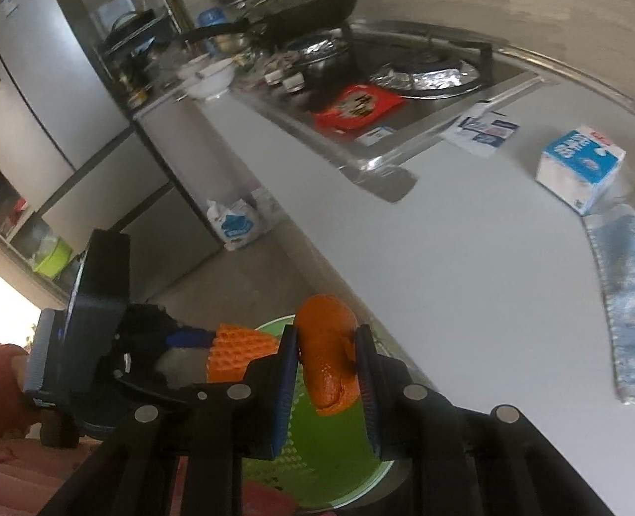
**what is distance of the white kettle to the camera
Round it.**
The camera can't see the white kettle from here.

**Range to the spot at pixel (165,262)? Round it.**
It's 151 cm away.

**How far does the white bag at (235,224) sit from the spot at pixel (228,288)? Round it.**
32 cm or so.

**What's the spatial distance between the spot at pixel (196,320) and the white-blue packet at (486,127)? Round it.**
roughly 145 cm

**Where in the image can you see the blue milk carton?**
(580,164)

